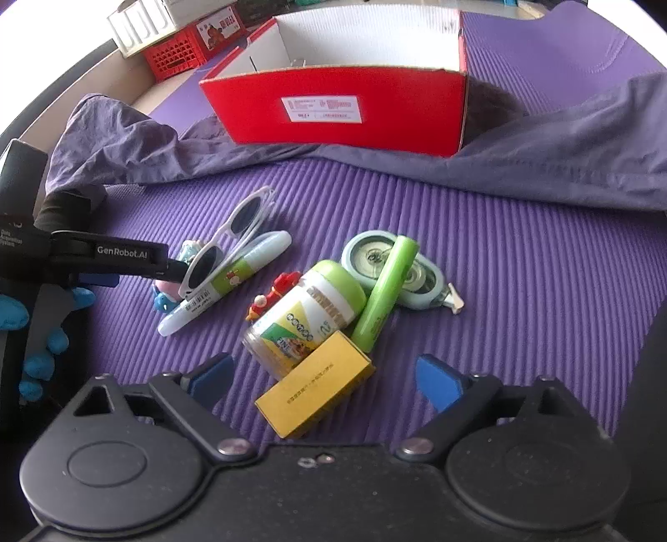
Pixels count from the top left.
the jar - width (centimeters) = 4
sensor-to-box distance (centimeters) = 26
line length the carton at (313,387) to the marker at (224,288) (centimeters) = 12
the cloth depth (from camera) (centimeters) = 21
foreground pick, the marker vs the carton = carton
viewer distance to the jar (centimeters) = 19
